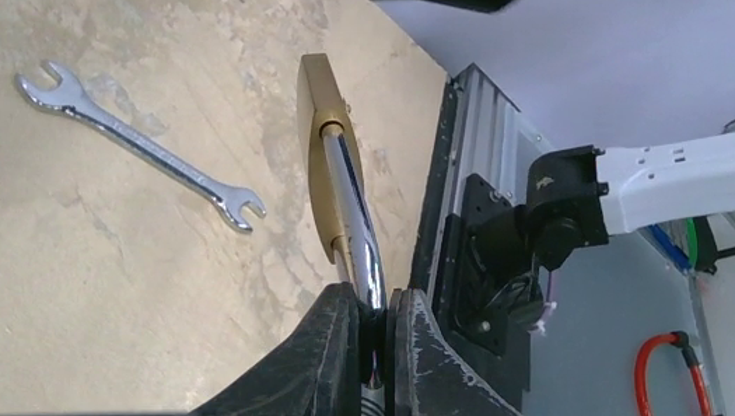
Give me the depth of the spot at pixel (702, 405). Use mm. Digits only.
800

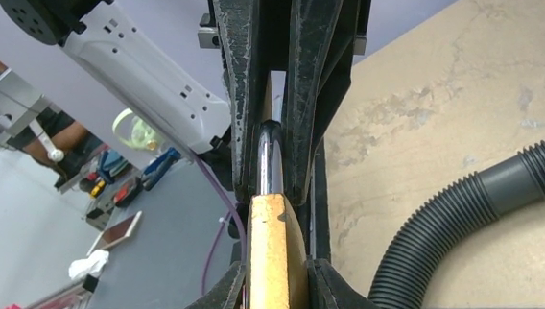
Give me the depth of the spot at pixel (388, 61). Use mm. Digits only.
684

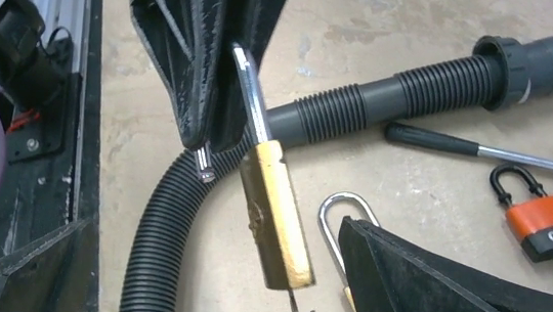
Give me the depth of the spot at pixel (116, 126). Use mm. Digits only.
511

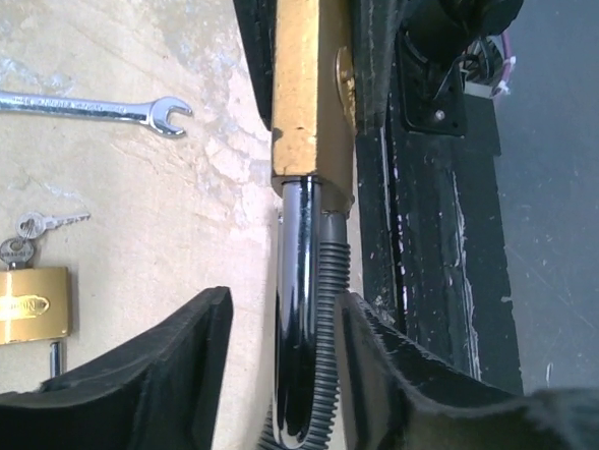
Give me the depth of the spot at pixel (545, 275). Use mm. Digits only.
424

